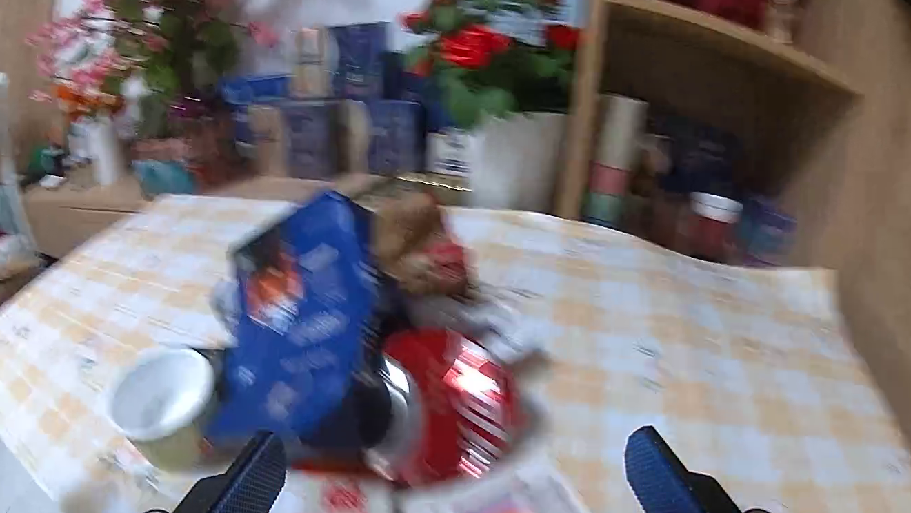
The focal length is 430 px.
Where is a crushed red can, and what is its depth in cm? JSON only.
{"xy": [454, 401], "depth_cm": 25.6}
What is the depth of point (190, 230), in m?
0.551
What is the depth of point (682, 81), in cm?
67.9
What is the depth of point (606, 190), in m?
0.582
